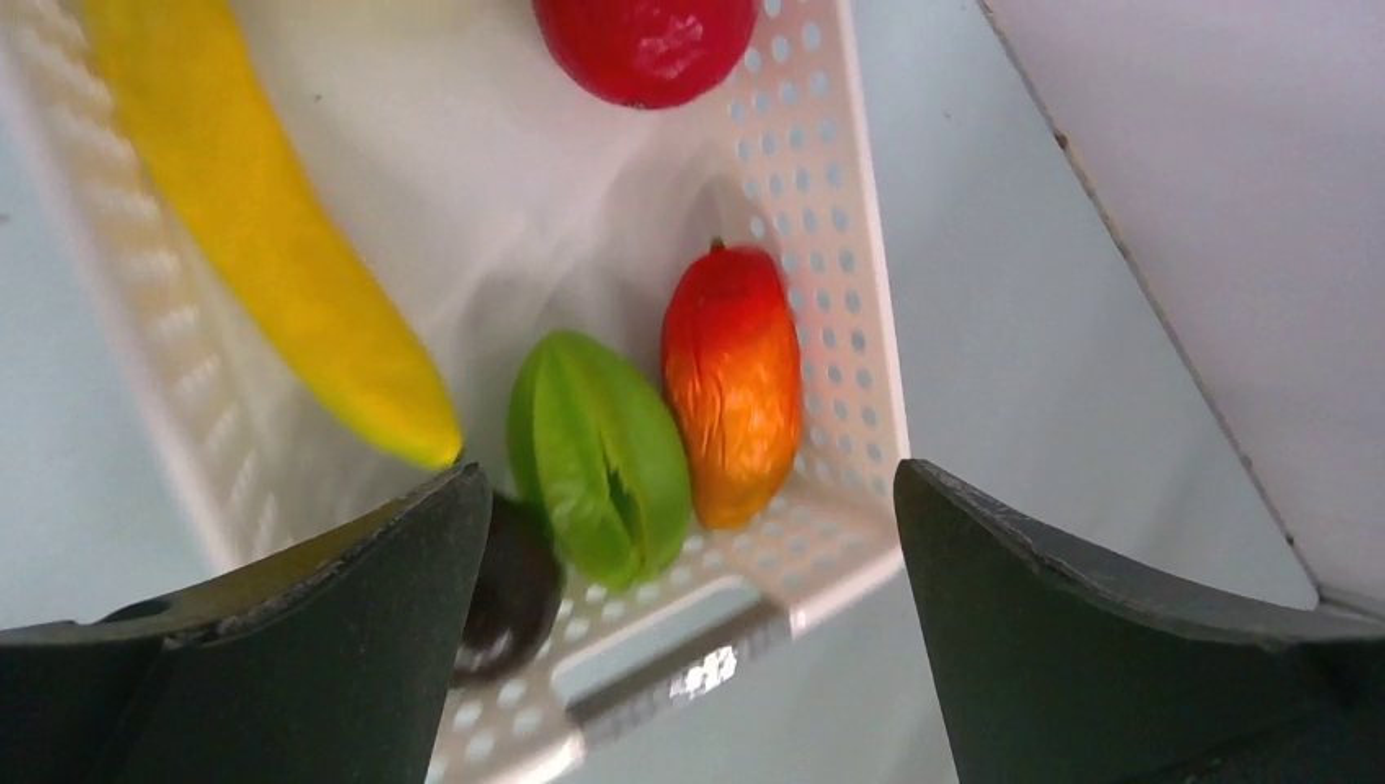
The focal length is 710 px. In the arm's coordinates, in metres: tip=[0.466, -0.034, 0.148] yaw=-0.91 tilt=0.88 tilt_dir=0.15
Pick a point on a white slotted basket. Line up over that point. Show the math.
White slotted basket: pixel (531, 203)
Going straight down, the gripper lands at: (533, 412)
Offset right in the picture ≈ 0.009 m
Offset up in the picture ≈ 0.074 m
Picture right, in the arm's axes = (cos(yaw), sin(yaw)) = (cos(-0.91), sin(-0.91)) = (0.614, -0.790)
Picture up, in the arm's axes = (-sin(yaw), cos(yaw)) = (0.790, 0.614)
Move = offset right × picture right + offset up × picture up = 0.009 × (0.614, -0.790) + 0.074 × (0.790, 0.614) = (0.064, 0.038) m
New position = tip + move = (0.466, -0.034) + (0.064, 0.038) = (0.530, 0.004) m
Distance to move = √(0.064² + 0.038²) = 0.074 m
Already lined up (within 0.02 m)? 0.074 ≥ 0.02, so no
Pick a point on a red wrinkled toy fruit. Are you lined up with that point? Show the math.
Red wrinkled toy fruit: pixel (734, 371)
Going straight down, the gripper lands at: (533, 412)
Offset right in the picture ≈ 0.069 m
Offset up in the picture ≈ 0.012 m
Picture right, in the arm's axes = (cos(yaw), sin(yaw)) = (cos(-0.91), sin(-0.91)) = (0.614, -0.790)
Picture up, in the arm's axes = (-sin(yaw), cos(yaw)) = (0.790, 0.614)
Move = offset right × picture right + offset up × picture up = 0.069 × (0.614, -0.790) + 0.012 × (0.790, 0.614) = (0.052, -0.047) m
New position = tip + move = (0.466, -0.034) + (0.052, -0.047) = (0.518, -0.081) m
Distance to move = √(0.052² + (-0.047)²) = 0.070 m
Lined up (within 0.02 m)? 0.070 ≥ 0.02, so no
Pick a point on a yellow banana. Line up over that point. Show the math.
Yellow banana: pixel (195, 113)
Going straight down, the gripper lands at: (533, 412)
Offset right in the picture ≈ -0.089 m
Offset up in the picture ≈ 0.087 m
Picture right, in the arm's axes = (cos(yaw), sin(yaw)) = (cos(-0.91), sin(-0.91)) = (0.614, -0.790)
Picture up, in the arm's axes = (-sin(yaw), cos(yaw)) = (0.790, 0.614)
Move = offset right × picture right + offset up × picture up = -0.089 × (0.614, -0.790) + 0.087 × (0.790, 0.614) = (0.014, 0.124) m
New position = tip + move = (0.466, -0.034) + (0.014, 0.124) = (0.480, 0.090) m
Distance to move = √(0.014² + 0.124²) = 0.125 m
Already lined up (within 0.02 m)? 0.125 ≥ 0.02, so no
